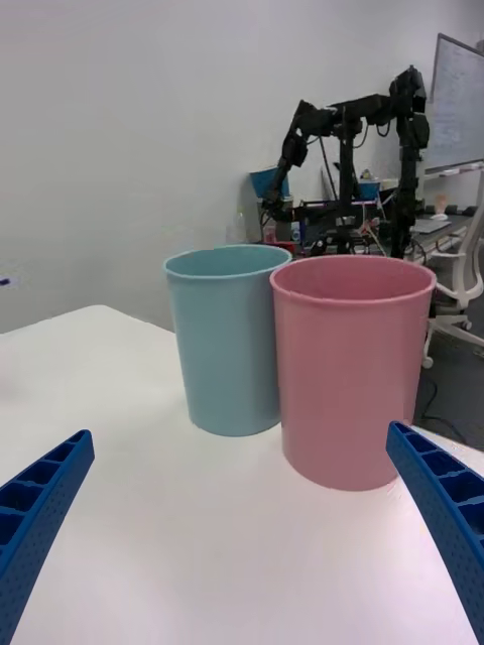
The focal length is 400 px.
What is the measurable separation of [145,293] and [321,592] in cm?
156.8

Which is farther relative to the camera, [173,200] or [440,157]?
[440,157]

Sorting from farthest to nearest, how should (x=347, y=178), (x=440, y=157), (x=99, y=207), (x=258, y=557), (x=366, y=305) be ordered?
1. (x=440, y=157)
2. (x=99, y=207)
3. (x=347, y=178)
4. (x=258, y=557)
5. (x=366, y=305)

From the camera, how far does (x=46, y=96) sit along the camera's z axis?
1.318 metres

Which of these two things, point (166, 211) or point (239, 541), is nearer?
point (239, 541)

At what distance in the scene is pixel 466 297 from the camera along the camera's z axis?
6.942 feet

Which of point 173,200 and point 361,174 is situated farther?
point 361,174

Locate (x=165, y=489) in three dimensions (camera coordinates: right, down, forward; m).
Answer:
(-0.082, 0.187, 0.449)

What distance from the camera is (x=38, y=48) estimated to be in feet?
4.172

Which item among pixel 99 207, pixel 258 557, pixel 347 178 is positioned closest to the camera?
pixel 258 557

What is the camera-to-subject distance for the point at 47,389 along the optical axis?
669mm

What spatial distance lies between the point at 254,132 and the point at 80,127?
3.035 feet

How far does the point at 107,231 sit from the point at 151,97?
0.572 metres

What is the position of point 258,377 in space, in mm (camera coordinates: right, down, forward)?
(26, 65, 495)

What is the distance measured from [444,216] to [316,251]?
1.981m

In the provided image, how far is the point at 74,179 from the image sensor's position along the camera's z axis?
56.85 inches

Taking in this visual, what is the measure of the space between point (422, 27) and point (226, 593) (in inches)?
157.02

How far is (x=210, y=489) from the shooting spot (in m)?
0.445

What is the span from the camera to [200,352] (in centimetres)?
48.3

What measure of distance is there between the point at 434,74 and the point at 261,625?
358.5 cm

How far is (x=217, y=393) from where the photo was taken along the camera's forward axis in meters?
0.502

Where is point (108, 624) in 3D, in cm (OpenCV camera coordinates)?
(-10.6, 24.4, 31.9)

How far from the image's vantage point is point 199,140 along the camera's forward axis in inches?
70.43
